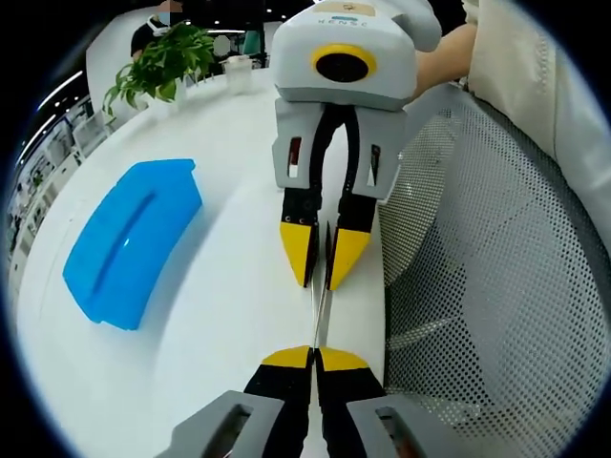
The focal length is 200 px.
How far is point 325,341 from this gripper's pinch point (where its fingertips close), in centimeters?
1.9

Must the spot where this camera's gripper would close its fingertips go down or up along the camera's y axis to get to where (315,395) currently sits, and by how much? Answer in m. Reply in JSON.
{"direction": "down", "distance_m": 0.039}

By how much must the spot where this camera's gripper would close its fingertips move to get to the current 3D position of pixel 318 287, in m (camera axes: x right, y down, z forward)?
(-0.002, -0.028, 0.040)

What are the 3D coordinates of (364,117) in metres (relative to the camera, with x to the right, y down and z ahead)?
(0.030, -0.082, 0.104)

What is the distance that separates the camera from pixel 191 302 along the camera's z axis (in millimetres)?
138

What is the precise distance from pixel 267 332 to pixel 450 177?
228 mm

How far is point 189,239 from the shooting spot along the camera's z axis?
0.560ft

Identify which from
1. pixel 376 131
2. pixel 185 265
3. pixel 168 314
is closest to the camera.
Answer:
pixel 376 131

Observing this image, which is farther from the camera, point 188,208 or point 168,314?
point 188,208

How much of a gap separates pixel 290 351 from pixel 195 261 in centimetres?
12.2

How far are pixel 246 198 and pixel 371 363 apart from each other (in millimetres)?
195

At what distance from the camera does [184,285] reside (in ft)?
0.475

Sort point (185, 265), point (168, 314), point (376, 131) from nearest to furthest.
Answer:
point (376, 131)
point (168, 314)
point (185, 265)

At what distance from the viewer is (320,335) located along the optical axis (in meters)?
0.135

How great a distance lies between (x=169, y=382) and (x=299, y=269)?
0.466 ft

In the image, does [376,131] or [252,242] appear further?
[252,242]

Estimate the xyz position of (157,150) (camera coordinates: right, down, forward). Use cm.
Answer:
(-32.7, -20.4, 27.9)

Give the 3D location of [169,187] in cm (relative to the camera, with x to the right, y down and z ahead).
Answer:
(-12.9, -5.4, 13.7)

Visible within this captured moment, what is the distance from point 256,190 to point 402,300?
0.630ft

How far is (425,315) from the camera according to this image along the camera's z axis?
0.152 m

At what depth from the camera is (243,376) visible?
0.372 ft

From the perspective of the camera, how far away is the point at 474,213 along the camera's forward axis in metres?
0.144

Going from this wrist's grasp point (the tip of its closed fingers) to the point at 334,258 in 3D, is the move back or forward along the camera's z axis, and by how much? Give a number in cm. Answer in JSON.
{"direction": "forward", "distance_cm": 2.1}

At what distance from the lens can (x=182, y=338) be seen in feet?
0.397

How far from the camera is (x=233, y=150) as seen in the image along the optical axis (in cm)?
26.2

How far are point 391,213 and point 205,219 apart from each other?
8.33 inches

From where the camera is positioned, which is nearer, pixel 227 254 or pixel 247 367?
pixel 247 367
